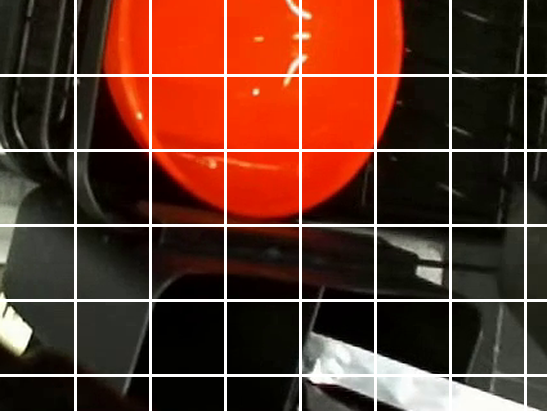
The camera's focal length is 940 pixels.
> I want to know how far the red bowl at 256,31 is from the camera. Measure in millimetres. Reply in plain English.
Roughly 405 mm from the viewpoint.
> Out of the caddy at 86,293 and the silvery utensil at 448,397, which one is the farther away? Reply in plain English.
The silvery utensil lies farther out.
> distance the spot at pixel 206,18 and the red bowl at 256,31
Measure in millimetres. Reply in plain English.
They're about 25 mm apart.
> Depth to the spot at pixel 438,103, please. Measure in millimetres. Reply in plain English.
509 mm or so.
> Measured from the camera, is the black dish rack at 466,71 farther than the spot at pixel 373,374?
yes
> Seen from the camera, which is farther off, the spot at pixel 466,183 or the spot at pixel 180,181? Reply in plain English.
The more distant is the spot at pixel 466,183.
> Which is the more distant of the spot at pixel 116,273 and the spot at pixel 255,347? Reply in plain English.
The spot at pixel 255,347, by depth.
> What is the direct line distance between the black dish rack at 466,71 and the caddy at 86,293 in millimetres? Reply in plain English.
Straight line: 290 mm.
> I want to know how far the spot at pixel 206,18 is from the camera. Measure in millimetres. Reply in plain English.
It's 392 mm away.
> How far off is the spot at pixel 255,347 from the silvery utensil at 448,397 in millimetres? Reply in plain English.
Roughly 73 mm in a straight line.
